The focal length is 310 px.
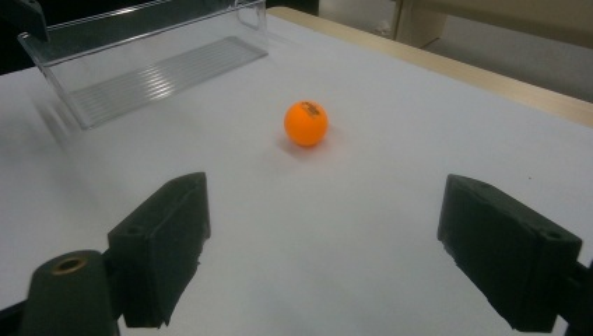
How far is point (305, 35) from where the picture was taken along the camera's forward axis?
0.479 meters

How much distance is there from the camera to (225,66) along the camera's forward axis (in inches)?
15.63

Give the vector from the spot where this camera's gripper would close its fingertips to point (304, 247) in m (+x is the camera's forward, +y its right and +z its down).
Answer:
(0.104, -0.003, 0.050)

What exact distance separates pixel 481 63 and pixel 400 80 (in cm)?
182.4

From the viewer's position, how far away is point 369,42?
507 mm

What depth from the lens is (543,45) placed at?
1.964 meters

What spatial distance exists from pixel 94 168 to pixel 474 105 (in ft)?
1.290

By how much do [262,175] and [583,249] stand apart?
9.51 inches

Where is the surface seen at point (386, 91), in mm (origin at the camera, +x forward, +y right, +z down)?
(359, 107, -90)

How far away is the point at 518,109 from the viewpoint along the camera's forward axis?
0.328 metres

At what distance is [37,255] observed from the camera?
0.701 ft

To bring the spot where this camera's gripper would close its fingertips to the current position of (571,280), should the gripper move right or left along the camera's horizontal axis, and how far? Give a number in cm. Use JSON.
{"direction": "right", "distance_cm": 4.8}

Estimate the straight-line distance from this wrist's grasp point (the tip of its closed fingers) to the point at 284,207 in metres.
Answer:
0.132

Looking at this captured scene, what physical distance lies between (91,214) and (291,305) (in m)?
0.174

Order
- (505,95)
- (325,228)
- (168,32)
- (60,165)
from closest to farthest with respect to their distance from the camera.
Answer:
(325,228) → (60,165) → (168,32) → (505,95)

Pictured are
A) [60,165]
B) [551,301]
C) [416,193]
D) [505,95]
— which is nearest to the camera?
[551,301]

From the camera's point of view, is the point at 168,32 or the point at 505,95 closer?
the point at 168,32

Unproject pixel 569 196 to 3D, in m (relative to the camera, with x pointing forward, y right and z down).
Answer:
(0.243, 0.221, 0.023)

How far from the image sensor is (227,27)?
1.200ft

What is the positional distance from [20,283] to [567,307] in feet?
0.914

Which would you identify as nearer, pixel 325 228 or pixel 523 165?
pixel 325 228

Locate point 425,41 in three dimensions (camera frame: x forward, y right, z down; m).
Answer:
(1.962, 0.843, -0.820)

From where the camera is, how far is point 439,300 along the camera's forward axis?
0.188 m

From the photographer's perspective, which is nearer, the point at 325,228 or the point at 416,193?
the point at 325,228

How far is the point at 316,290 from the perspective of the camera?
0.194 m

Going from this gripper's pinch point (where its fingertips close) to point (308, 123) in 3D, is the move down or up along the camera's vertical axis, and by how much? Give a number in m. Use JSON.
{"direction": "up", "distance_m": 0.045}

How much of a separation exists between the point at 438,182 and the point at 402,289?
0.105m
